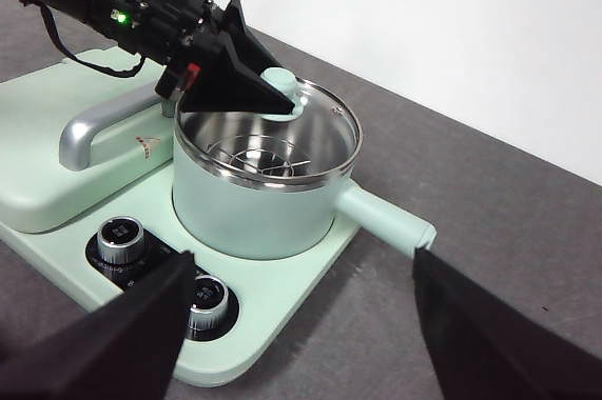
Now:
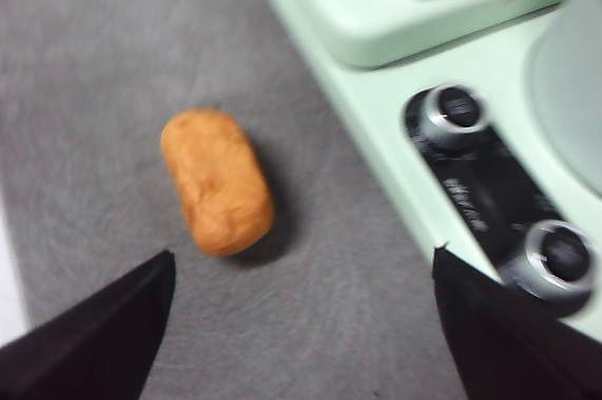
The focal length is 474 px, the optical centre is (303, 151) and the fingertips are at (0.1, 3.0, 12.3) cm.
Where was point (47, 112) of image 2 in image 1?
out of view
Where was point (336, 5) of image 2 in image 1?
[13, 189]
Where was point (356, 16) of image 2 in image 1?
[30, 192]
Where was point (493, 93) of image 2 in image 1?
[151, 217]
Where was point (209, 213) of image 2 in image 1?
out of view
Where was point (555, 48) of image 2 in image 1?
[179, 180]
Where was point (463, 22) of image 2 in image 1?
[117, 177]
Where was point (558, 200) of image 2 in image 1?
[206, 265]
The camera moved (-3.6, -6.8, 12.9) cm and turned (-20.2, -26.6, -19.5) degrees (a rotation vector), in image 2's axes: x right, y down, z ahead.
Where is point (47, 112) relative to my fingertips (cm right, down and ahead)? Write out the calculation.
Match in image 1: out of view, so can't triangulate
Estimated depth ≈ 31.7 cm
Right of the camera = (x − centre x) × depth / focal length = (47 − 303) × 31.7 / 474 = -17.1 cm
Down from the camera = (y − centre y) × depth / focal length = (112 − 151) × 31.7 / 474 = -2.6 cm
Offset = (right, down, depth) − fingertips = (-17.1, -2.6, 31.7) − (0.1, 3.0, 12.3) = (-17.2, -5.6, 19.4) cm
Is that point where the fingertips would close? no
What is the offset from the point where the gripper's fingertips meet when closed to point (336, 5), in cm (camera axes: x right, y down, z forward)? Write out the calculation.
Match in image 1: (13, 189)
Lens distortion: small
With the camera's turn undone = (13, 189) rotated by (20.2, 26.6, 19.5) degrees = (283, -31)
Disparity in x = 283 − 336 = -53 px
Pixels from centre = 283 − 303 = -20 px
Depth = (focal length × move right − pixels from centre × move ahead) / disparity = (474 × (-3.6) − (-20) × 12.9) / (-53) = (-1706.4 − (-258)) / (-53) = -1448.4 / (-53) = 27.3 cm
Right of the camera = (x − centre x) × depth / focal length = (336 − 303) × 27.3 / 474 = 1.9 cm
Down from the camera = (y − centre y) × depth / focal length = (5 − 151) × 27.3 / 474 = -8.4 cm
Offset = (right, down, depth) − fingertips = (1.9, -8.4, 27.3) − (0.1, 3.0, 12.3) = (1.8, -11.4, 15.0) cm
Is that point where the fingertips would close? no
